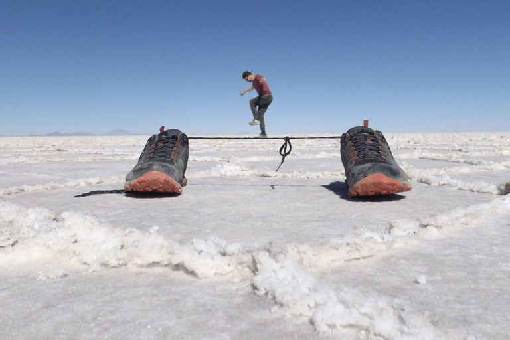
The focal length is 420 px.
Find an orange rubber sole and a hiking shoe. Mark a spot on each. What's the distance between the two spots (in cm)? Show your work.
Orange rubber sole: pixel (155, 184), depth ≈ 69.0 cm
Hiking shoe: pixel (370, 164), depth ≈ 68.5 cm
Offset in the image plane ≈ 35.6 cm
Depth offset = 69.0 − 68.5 = 0.5 cm
Distance = √(offset in the image plane² + depth offset²) = √(35.6² + 0.5²) = 35.6 cm
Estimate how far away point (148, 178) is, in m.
0.685
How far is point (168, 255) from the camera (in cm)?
42.3
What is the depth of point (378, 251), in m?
0.437
